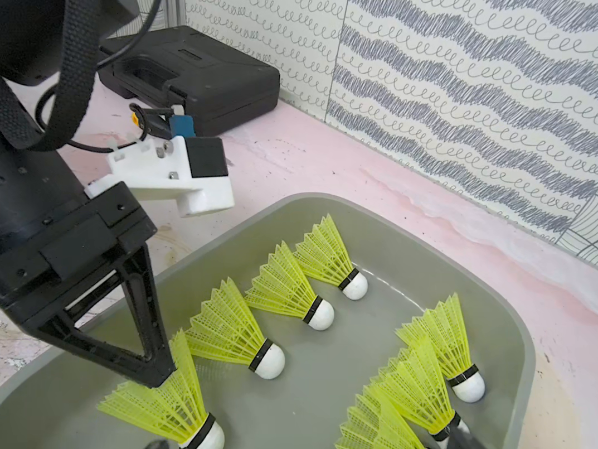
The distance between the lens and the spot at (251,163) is 53.2 cm.
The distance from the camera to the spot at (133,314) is 21.4 cm.
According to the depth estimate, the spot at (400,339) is 34.3 cm from the camera.
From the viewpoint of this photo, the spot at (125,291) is 20.9 cm away.
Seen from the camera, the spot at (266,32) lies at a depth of 69.4 cm.
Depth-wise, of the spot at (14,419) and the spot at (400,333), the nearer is the spot at (14,419).
